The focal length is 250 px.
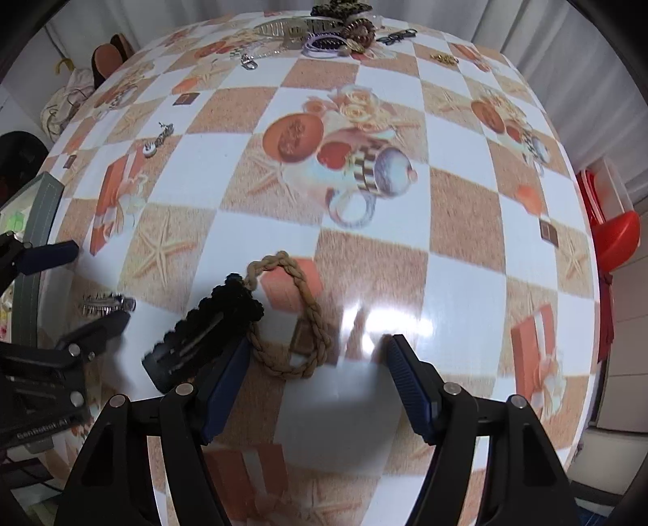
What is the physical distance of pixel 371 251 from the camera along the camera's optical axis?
135mm

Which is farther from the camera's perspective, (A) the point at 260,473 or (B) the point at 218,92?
(B) the point at 218,92

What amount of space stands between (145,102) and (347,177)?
0.25 meters

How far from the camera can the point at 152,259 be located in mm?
134

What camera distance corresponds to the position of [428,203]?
0.14m

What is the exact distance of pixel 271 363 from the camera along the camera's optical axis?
121mm

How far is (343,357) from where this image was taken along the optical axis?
12.2 cm

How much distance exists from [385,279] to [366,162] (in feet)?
0.26

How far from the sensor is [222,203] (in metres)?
0.14

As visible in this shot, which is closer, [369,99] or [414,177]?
[414,177]

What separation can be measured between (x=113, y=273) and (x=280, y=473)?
0.17m

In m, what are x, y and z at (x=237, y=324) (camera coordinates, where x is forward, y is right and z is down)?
(0.119, -0.040, 0.024)

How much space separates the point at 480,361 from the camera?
4.70 inches

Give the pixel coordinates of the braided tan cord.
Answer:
[304,316]

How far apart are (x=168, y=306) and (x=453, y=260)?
0.17 metres

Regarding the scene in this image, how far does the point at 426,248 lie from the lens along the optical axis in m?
0.14

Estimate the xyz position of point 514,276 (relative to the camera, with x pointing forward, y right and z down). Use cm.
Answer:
(13.2, 13.6, 0.0)

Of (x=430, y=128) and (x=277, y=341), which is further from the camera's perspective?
(x=430, y=128)

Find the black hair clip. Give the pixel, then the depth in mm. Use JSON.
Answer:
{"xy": [202, 331], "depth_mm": 117}
